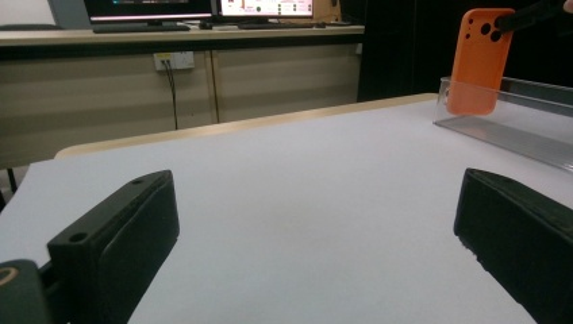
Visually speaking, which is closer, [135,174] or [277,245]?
[277,245]

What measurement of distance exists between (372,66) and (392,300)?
56.81 inches

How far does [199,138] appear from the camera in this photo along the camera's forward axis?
1.391 ft

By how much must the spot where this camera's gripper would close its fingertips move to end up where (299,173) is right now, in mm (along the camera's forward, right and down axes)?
(222, 4, 6)

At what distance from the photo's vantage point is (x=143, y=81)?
1.315 meters

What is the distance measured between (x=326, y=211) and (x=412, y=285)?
0.097 meters

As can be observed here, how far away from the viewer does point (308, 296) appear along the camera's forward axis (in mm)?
193

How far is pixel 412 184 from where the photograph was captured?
1.038ft

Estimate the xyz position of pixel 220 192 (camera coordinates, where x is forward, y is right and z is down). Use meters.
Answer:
(0.302, -0.068, 0.031)

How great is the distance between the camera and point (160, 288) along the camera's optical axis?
0.199 metres

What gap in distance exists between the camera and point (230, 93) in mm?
1559

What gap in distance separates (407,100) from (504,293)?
550mm

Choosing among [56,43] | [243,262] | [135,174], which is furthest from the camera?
[56,43]

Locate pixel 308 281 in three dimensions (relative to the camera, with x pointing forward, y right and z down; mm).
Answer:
(204, 15, 83)

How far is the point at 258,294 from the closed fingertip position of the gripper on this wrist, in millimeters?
118

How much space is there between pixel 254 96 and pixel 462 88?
1.304 m

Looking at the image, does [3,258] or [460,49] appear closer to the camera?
[3,258]

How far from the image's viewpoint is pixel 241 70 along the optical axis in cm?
153.3

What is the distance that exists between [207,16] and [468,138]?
5.303ft

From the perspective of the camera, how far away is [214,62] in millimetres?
1447

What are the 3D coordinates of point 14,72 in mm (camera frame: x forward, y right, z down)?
(1100, -1029, -339)

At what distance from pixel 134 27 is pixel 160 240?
1.752m

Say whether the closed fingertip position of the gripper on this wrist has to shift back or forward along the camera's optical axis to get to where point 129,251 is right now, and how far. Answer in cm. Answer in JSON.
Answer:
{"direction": "back", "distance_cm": 4.8}

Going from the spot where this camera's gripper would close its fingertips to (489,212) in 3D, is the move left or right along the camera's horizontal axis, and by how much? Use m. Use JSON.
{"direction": "right", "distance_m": 0.044}

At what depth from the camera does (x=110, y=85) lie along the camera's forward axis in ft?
4.141

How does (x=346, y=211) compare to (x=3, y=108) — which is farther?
(x=3, y=108)

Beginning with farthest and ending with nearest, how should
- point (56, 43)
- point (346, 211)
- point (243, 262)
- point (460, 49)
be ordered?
point (56, 43) > point (460, 49) > point (346, 211) > point (243, 262)
